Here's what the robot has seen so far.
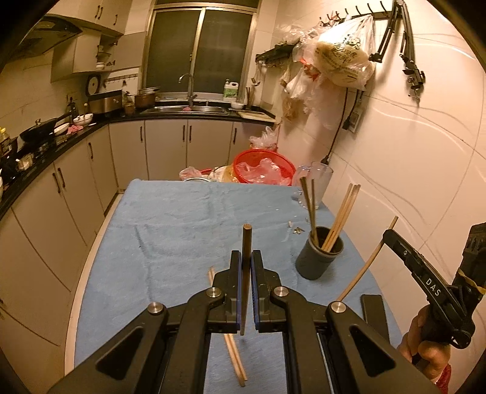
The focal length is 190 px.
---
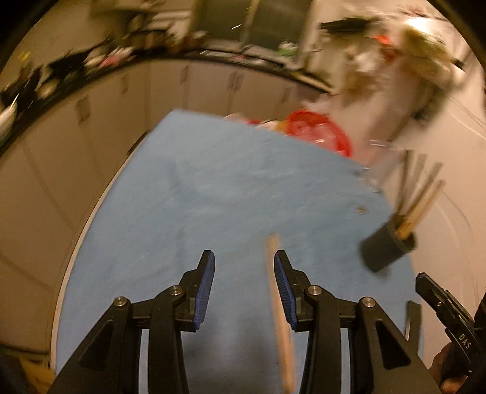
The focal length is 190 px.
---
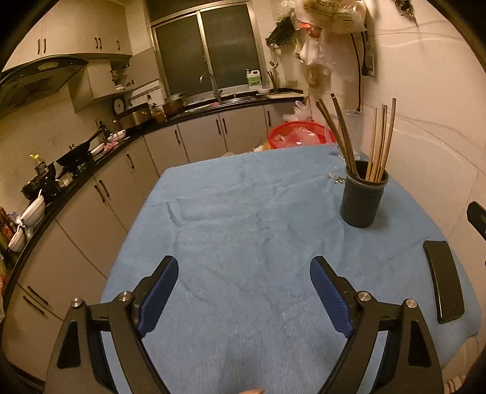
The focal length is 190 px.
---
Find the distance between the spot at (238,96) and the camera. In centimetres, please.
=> 167.9 cm
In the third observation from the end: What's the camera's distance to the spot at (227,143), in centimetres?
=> 149.4 cm
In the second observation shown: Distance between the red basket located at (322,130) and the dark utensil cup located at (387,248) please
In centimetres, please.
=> 61.2 cm
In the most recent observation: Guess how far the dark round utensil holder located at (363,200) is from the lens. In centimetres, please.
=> 26.1 cm
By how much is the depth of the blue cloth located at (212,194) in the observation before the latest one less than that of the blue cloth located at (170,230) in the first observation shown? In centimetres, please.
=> 12.9 cm
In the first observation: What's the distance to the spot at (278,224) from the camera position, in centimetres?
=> 52.6 cm
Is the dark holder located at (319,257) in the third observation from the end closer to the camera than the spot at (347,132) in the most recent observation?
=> No
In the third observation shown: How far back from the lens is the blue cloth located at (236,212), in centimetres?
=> 38.6 cm
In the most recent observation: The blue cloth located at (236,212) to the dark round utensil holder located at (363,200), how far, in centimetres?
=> 24.6 cm
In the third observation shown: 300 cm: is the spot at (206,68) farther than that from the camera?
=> No
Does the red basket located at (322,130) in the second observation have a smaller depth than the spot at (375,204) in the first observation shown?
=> No
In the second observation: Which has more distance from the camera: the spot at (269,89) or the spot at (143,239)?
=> The spot at (269,89)
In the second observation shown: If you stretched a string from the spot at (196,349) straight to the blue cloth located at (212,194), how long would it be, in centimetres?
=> 23.2 cm
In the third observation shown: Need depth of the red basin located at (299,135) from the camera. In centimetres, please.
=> 74.9 cm
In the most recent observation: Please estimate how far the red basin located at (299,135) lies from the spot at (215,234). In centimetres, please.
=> 62.3 cm
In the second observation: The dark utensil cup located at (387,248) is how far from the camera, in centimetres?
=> 24.5 cm
